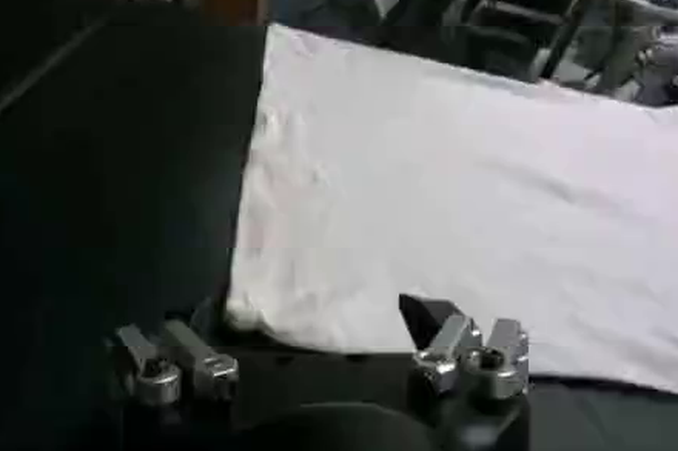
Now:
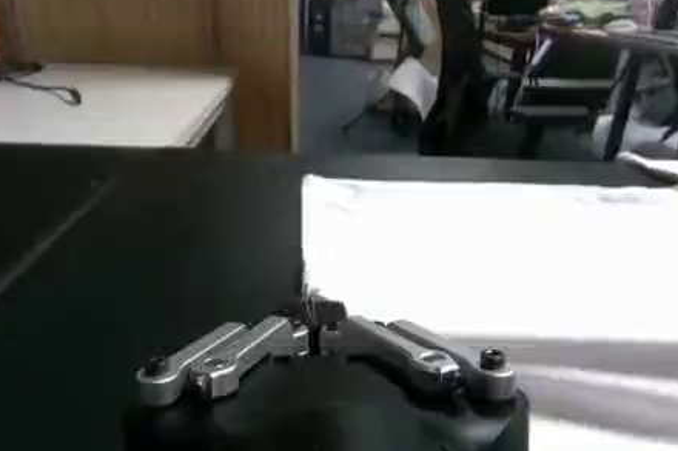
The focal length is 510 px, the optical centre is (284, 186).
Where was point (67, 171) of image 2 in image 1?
[62, 0]
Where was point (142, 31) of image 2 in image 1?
out of view
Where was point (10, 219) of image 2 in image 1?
[20, 32]
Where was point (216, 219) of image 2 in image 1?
[199, 63]
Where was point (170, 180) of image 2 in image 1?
[158, 25]
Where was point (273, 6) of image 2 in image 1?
out of view
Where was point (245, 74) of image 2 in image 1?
out of view
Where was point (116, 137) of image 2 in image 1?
out of view
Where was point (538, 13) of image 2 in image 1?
out of view
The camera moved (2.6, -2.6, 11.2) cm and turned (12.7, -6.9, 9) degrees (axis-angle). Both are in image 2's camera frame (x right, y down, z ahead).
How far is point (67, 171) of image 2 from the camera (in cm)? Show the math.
Same point in image 1: (62, 0)
Lens distortion: small
Corrected for the turn = (62, 0) rotated by (-12.7, 6.9, -9) degrees = (125, 154)
Disparity in x = 125 - 67 = 58 px
Pixels from centre = 125 - 284 = -159 px
Depth = (focal length × move right - pixels from centre × move ahead) / disparity = (510 × 2.6 - (-159) × 11.2) / 58 = (1326 - (-1780.8)) / 58 = 3106.8 / 58 = 53.6 cm
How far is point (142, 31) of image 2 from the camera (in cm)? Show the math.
Same point in image 1: out of view, so can't triangulate
Depth by eye ≈ 127.6 cm
